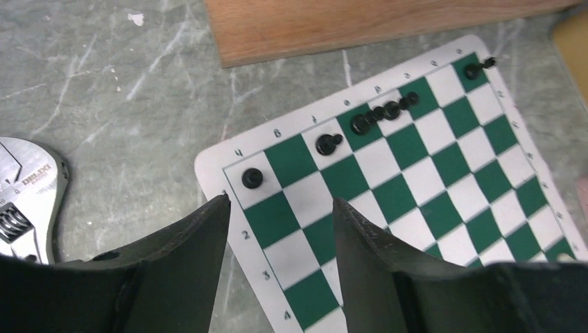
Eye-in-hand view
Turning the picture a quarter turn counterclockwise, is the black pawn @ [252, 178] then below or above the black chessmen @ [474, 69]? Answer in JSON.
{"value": "below"}
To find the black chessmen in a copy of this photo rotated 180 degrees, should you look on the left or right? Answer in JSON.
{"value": "left"}
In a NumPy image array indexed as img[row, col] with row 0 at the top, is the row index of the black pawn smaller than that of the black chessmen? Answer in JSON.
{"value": "no"}
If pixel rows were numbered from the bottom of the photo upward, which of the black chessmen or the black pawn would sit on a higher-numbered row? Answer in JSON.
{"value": "the black chessmen"}
